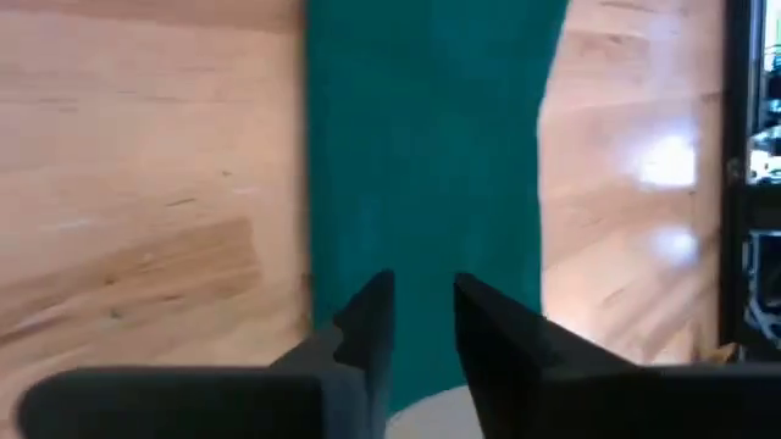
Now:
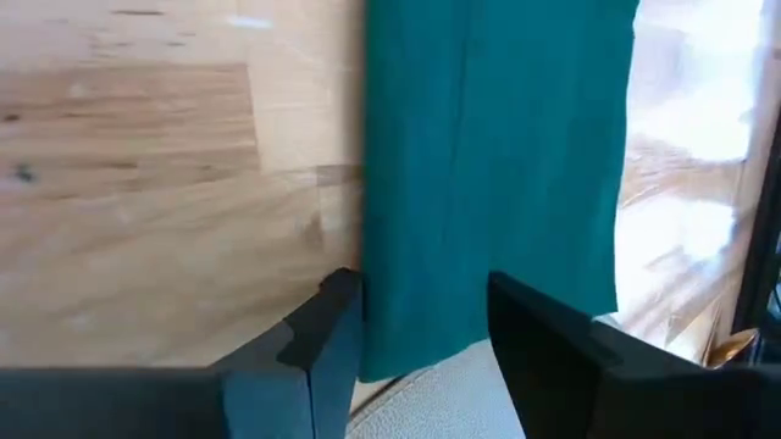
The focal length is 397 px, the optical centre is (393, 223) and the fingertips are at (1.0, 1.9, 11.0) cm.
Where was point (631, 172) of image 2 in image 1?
[570, 227]
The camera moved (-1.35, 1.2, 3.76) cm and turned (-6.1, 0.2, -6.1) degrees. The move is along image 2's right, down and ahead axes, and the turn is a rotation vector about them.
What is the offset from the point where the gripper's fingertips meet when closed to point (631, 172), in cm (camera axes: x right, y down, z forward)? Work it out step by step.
In image 1: (570, 227)
Lens distortion: small
Corrected for the turn = (570, 227) rotated by (6.1, -0.2, 6.1) degrees = (570, 204)
Parallax in x = 570 - 631 = -61 px
Pixels from centre = 570 - 393 = 177 px
Depth = (focal length * move right - pixels from centre * move ahead) / parallax = (397 * (-1.35) - 177 * 3.76) / (-61) = (-535.95 - 665.52) / (-61) = -1201.47 / (-61) = 19.7 cm
Right of the camera = (x - centre x) * depth / focal length = (631 - 393) * 19.7 / 397 = 11.8 cm
Down from the camera = (y - centre y) * depth / focal length = (172 - 223) * 19.7 / 397 = -2.5 cm
Offset = (right, down, depth) - fingertips = (11.8, -2.5, 19.7) - (1.0, 1.9, 11.0) = (10.8, -4.4, 8.7) cm
Is that point where the fingertips would close? no
